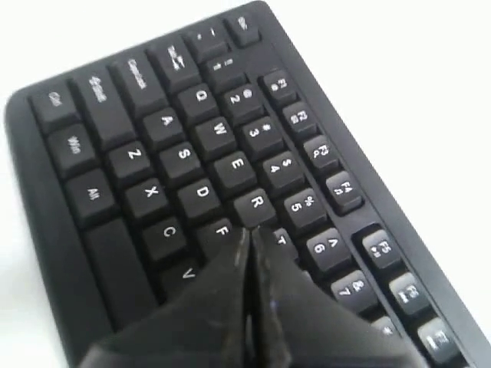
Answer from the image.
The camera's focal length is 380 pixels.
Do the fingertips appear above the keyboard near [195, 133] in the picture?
No.
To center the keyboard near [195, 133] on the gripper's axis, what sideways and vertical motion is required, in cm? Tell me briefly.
Adjust 2.3 cm left and 3.0 cm up.
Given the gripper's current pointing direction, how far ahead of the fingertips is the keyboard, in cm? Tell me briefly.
6.2 cm ahead.
